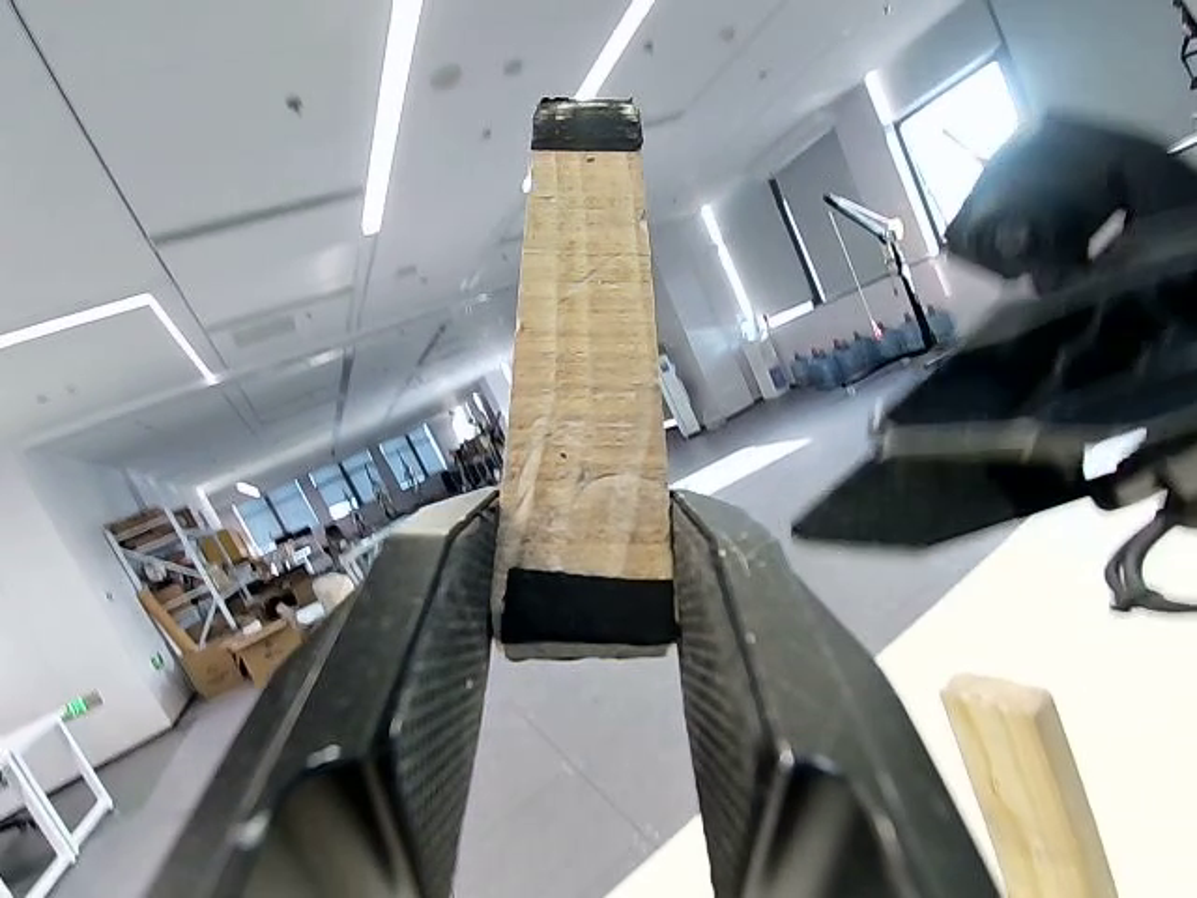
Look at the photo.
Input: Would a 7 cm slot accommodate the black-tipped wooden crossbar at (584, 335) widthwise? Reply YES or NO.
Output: YES.
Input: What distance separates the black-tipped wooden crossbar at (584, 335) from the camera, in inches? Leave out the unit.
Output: 4.5
